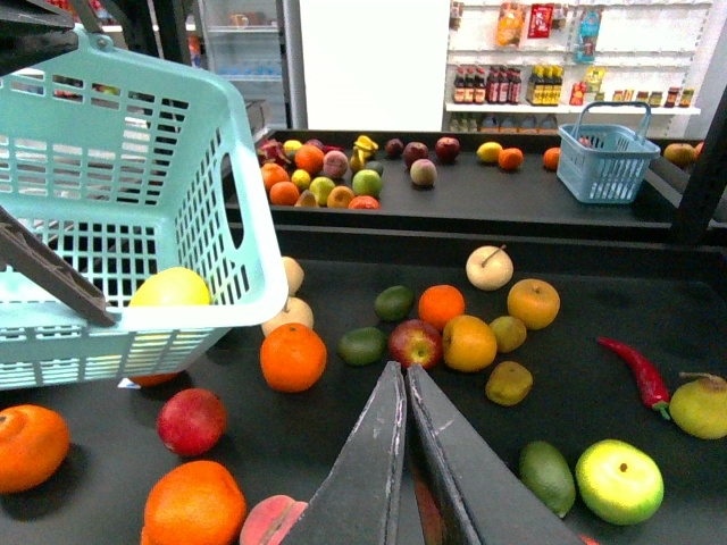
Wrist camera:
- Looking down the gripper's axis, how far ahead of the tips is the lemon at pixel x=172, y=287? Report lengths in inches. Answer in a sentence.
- Along the tool axis, the lemon at pixel x=172, y=287 sits beyond the tool tip by 10.7 inches.
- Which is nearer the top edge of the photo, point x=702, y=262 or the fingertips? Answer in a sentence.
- Point x=702, y=262 is nearer the top of the photo than the fingertips.
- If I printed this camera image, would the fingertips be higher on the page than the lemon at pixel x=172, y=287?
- No.
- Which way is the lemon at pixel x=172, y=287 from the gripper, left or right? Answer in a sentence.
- Aligning the TCP with the lemon at pixel x=172, y=287 requires a shift to the left.
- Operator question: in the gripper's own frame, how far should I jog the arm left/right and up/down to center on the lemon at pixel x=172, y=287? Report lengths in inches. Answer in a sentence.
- The gripper should go 7.2 inches to the left and 5.6 inches down.
